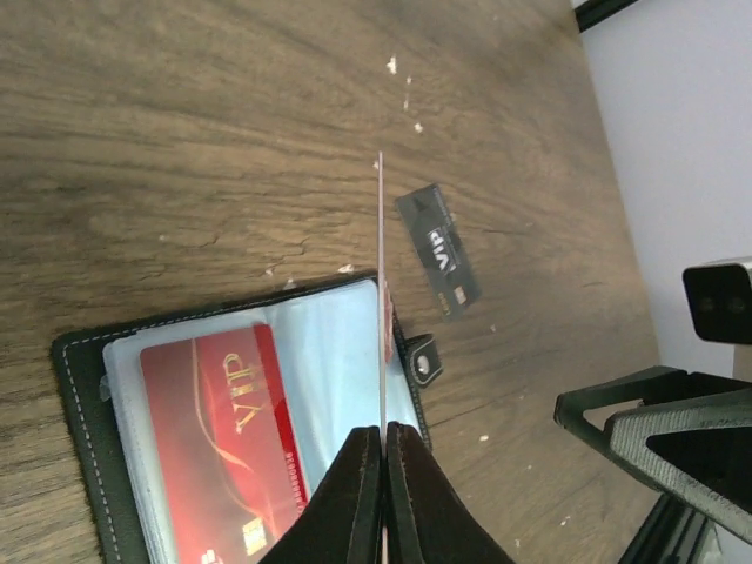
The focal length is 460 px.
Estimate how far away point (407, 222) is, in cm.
28.8
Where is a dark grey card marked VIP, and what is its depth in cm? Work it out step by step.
Location: (424, 212)
Endpoints: (415, 190), (465, 308)
Apparent size = sqrt((465 - 415)^2 + (308 - 190)^2) = 128 px
Real size: about 8.6 cm
Distance = focal length * real size / apparent size = 460 * 8.6 / 128 = 30.9 cm
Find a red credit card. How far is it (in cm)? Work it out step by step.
Location: (215, 393)
Endpoints: (159, 462), (293, 436)
Apparent size = sqrt((293 - 159)^2 + (462 - 436)^2) = 136 px
Real size: about 5.2 cm
Distance = focal length * real size / apparent size = 460 * 5.2 / 136 = 17.6 cm
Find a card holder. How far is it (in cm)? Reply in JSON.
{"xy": [76, 351], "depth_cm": 14.4}
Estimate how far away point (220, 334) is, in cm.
17.1
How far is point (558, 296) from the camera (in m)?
0.432
